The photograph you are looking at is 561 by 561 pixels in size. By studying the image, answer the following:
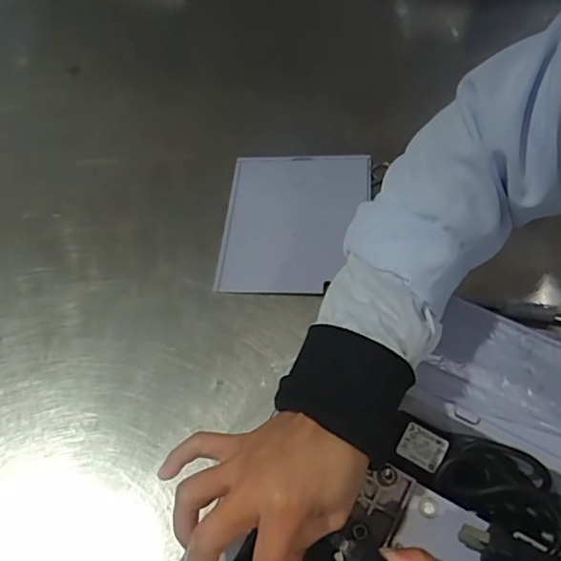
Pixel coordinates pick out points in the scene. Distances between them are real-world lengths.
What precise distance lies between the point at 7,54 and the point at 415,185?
862mm

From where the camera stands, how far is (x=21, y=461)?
1.623ft

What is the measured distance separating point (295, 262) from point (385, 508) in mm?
297

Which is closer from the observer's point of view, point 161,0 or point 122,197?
point 122,197

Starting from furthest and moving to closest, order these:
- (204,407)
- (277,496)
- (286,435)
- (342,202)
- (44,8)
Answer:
(44,8) > (342,202) > (204,407) > (286,435) > (277,496)

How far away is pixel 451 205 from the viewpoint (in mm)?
333

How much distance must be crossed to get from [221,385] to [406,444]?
0.670 feet

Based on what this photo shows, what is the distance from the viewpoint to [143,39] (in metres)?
1.270

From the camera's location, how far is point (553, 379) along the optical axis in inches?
15.34

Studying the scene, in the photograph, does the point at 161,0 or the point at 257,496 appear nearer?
the point at 257,496

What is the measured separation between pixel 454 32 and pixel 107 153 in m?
0.615

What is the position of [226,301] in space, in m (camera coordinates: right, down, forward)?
(-0.058, 0.023, 0.575)

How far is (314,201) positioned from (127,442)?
1.107 feet

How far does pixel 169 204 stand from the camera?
677 mm

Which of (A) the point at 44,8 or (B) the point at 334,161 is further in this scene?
(A) the point at 44,8

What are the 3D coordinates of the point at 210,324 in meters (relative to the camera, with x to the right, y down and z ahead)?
(-0.074, 0.047, 0.563)

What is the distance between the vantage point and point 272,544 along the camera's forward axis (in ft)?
0.900

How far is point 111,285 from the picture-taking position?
0.595 m

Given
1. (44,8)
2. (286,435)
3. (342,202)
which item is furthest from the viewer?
(44,8)

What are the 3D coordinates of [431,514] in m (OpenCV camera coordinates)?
(0.101, 0.156, 0.354)

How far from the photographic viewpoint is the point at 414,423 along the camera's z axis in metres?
0.391

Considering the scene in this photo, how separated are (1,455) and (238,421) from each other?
22.3 cm

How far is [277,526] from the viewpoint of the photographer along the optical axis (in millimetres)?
273
